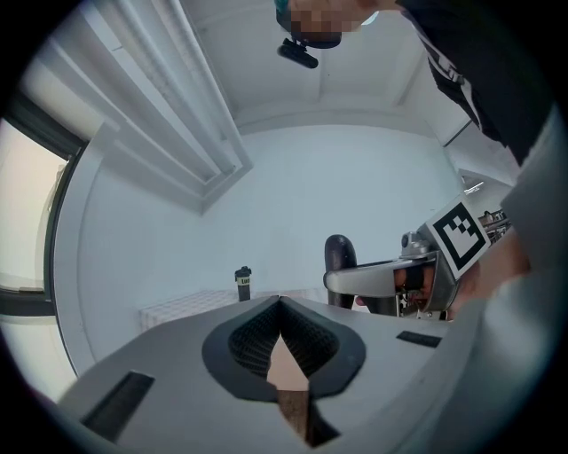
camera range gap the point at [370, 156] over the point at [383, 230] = 6 in
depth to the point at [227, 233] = 43 in
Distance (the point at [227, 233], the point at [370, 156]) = 62 in
